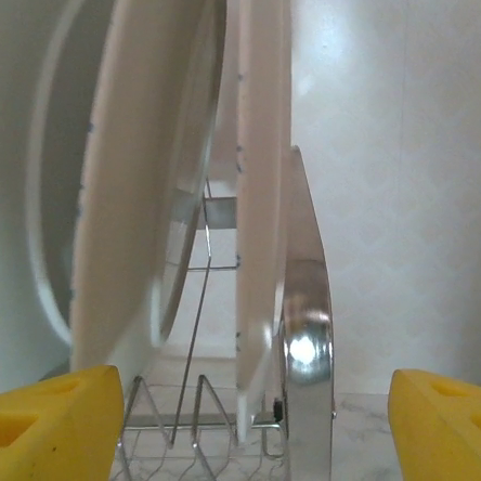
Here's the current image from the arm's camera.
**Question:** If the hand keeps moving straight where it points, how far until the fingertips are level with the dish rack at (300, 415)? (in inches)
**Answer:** 2.2 in

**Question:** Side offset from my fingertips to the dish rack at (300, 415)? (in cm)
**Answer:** right 1.8 cm

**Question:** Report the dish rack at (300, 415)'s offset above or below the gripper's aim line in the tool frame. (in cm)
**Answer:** down 7.3 cm

